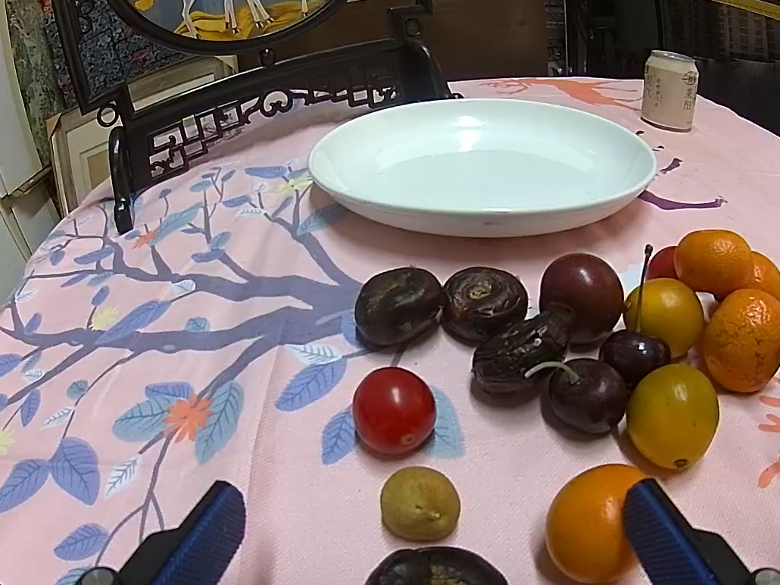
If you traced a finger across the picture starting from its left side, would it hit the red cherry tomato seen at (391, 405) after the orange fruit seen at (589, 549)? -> No
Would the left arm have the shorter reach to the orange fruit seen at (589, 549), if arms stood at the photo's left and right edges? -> No
